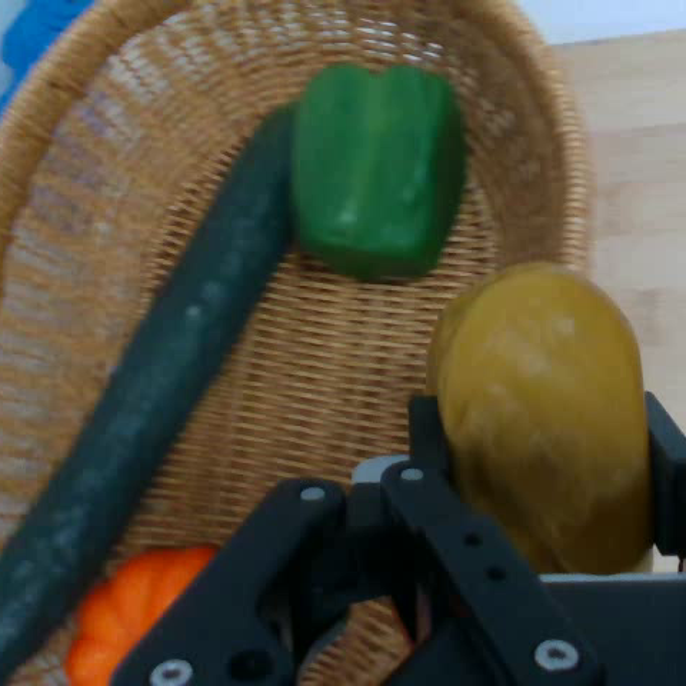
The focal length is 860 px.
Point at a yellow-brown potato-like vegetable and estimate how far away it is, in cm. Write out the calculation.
Position in the image: (536, 372)
Endpoints: (447, 430), (644, 411)
Size in the image = √((644 - 447)² + (430 - 411)²) = 198 px
Actual size ≈ 3.8 cm
Distance from the camera = focal length × actual size / size in the image = 860 × 3.8 / 198 = 16.5 cm
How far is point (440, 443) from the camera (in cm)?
16.8
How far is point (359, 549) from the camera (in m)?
0.143
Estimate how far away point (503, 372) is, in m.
0.165
